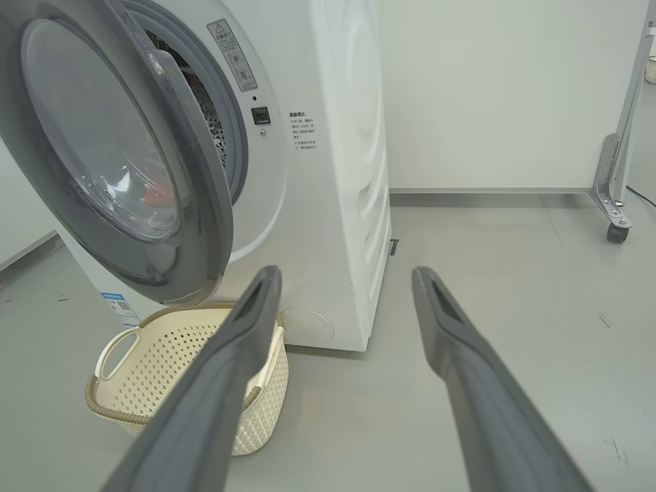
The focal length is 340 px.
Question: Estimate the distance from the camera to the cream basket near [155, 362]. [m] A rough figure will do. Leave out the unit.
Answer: 0.62

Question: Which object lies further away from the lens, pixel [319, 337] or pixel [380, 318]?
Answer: pixel [380, 318]

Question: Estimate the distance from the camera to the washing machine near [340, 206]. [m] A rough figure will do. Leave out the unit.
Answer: 0.46

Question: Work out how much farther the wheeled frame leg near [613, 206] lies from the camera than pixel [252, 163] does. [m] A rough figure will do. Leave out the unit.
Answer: 0.39

